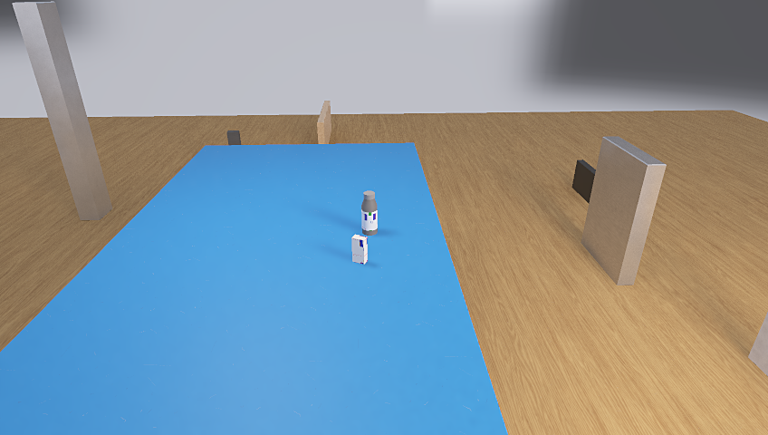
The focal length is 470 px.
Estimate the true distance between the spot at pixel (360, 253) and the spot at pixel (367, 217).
about 0.149 m

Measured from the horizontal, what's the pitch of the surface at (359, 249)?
about 90 deg

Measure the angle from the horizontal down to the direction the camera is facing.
about 26 deg

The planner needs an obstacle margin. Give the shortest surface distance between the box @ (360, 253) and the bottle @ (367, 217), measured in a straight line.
about 0.122 m

